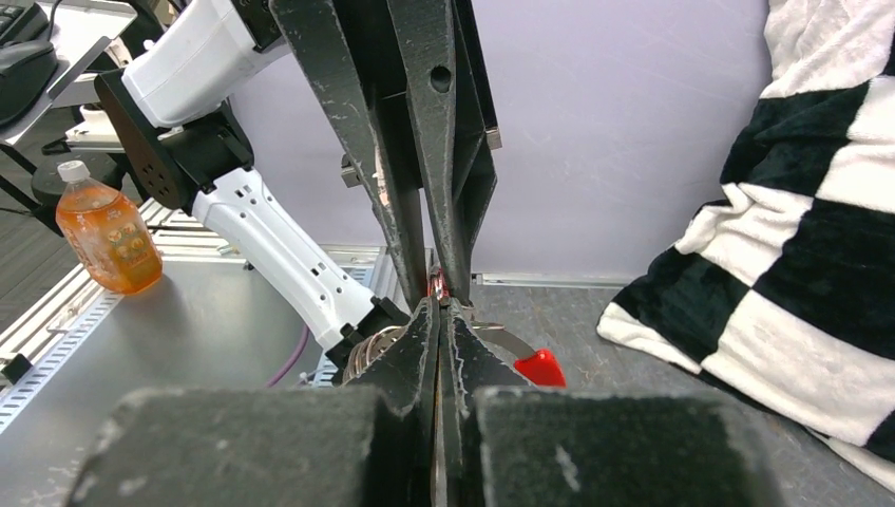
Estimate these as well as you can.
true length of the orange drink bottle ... 206 mm
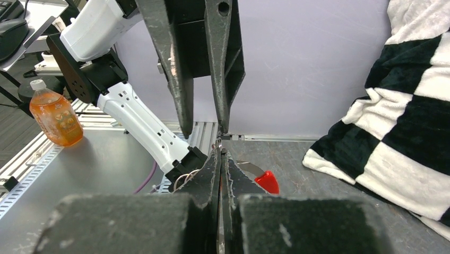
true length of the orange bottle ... 206 mm
